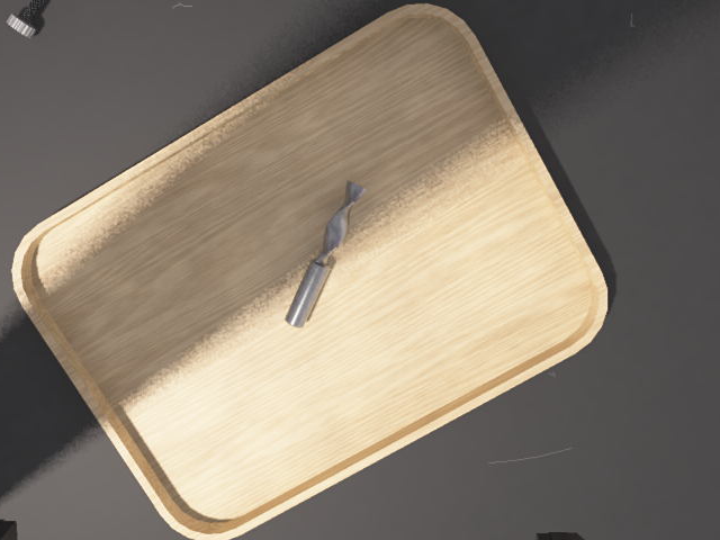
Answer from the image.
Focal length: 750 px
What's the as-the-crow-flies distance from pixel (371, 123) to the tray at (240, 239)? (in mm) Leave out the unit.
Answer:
98
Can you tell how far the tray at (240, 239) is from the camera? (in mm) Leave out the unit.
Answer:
423
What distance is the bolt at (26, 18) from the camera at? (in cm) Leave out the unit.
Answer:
39.4
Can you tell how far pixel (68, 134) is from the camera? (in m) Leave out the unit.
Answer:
0.414
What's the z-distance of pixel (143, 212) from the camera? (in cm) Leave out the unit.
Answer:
41.9
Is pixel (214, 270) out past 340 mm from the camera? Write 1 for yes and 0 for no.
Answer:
1
